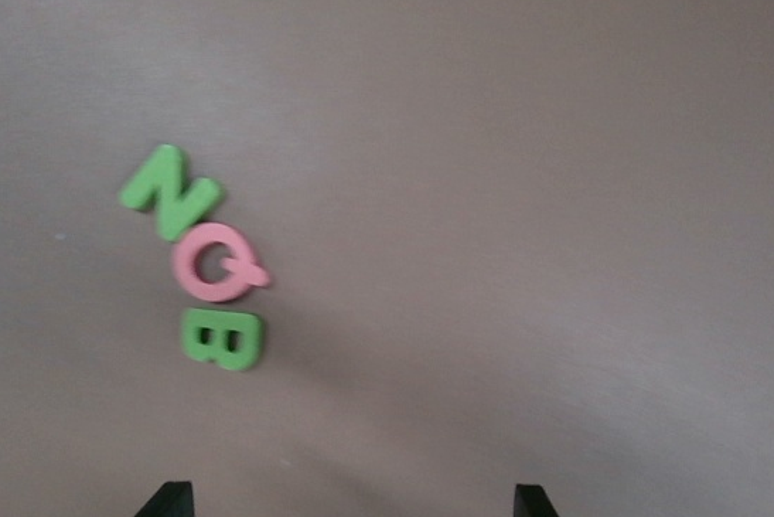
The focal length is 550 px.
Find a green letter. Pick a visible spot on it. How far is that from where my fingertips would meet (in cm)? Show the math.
Where the fingertips would meet: pixel (353, 515), depth: about 16.4 cm
Green letter: pixel (159, 180), depth: about 22.4 cm
Ahead = object depth - fingertip depth = 22.4 - 16.4 = 6.0 cm
Right of the fingertips: about -8.4 cm
Down from the fingertips: about -11.4 cm
Straight-line distance = sqrt(ahead^2 + right^2 + down^2) = sqrt(6.0^2 + (-8.4)^2 + (-11.4)^2) = 15.4 cm
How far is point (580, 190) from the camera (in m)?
0.240
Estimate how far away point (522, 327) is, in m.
0.245
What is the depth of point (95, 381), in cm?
23.8
